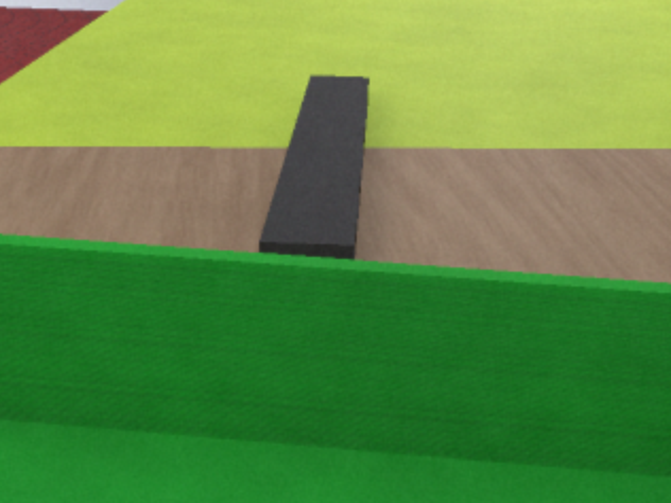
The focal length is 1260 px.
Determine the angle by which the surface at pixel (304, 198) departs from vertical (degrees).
90
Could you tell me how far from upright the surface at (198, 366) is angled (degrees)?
0
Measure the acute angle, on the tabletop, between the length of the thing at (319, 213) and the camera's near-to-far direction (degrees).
2
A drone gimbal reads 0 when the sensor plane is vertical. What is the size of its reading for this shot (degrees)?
19
